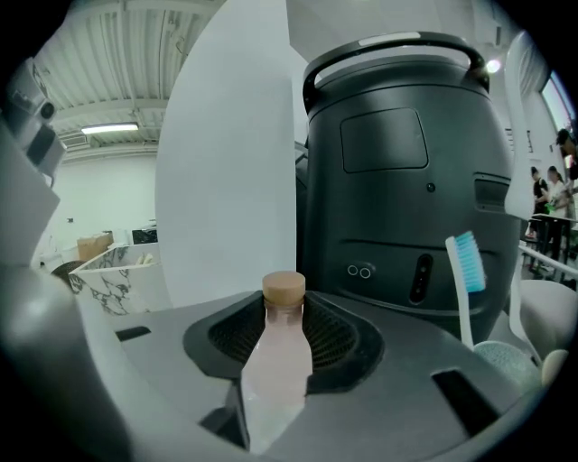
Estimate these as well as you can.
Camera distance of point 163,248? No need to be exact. 14 cm
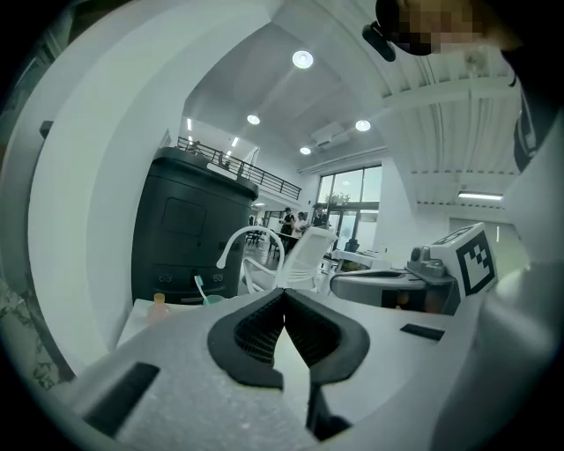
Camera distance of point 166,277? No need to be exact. 40 cm
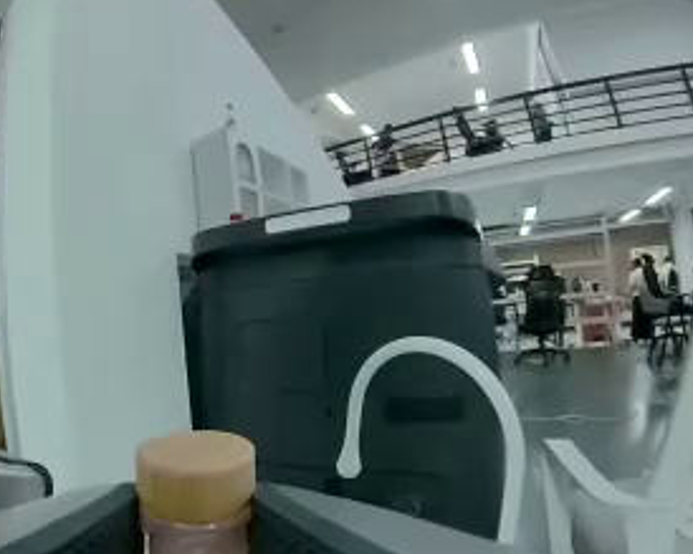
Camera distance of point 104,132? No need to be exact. 51 cm
